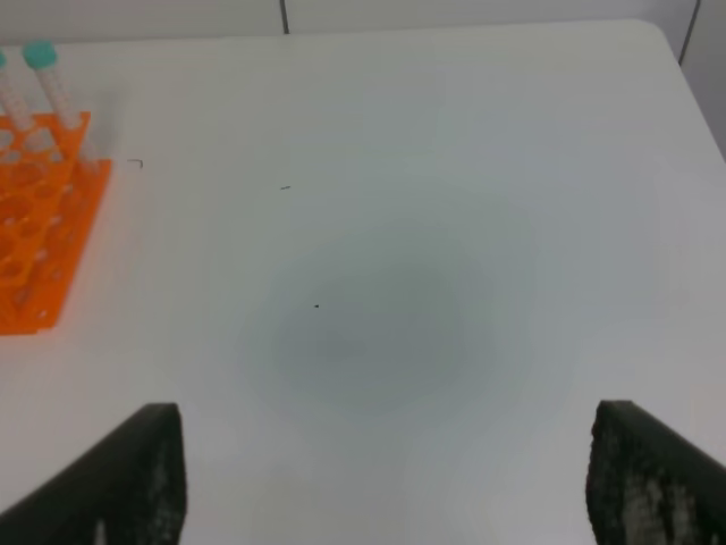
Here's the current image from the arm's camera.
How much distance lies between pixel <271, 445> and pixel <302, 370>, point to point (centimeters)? Approx. 5.3 cm
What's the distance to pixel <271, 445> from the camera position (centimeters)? Approx. 40.4 cm
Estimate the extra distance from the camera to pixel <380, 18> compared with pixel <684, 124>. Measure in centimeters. Approx. 8.9 cm
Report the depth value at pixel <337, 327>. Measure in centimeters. Approx. 45.6 cm
